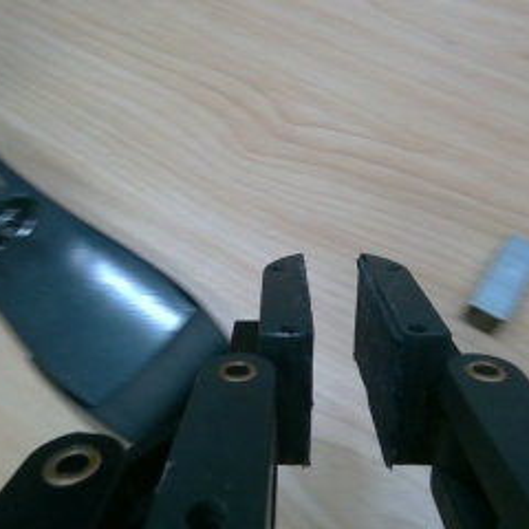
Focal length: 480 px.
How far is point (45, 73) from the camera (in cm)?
25.4
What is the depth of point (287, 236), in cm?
18.8
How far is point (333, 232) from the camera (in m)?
0.188
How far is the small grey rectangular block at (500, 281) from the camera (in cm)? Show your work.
Real size ≈ 1.3 cm
Opposite edges: (486, 274), (523, 294)
Size in pixels = √((523 − 486)² + (294 − 274)²) = 42 px
Depth = focal length × real size / size in pixels = 480 × 1.3 / 42 = 14.9 cm
